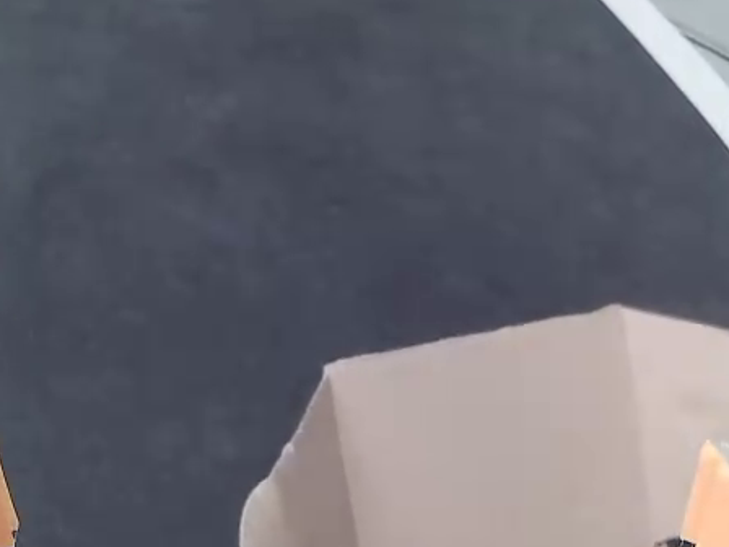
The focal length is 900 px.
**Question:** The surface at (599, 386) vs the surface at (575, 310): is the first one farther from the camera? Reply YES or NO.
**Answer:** NO.

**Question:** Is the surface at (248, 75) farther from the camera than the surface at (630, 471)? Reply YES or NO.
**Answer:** YES.

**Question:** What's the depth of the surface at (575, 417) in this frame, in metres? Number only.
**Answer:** 0.406

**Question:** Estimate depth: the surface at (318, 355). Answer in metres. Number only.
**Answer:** 0.562

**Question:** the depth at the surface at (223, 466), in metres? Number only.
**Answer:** 0.491

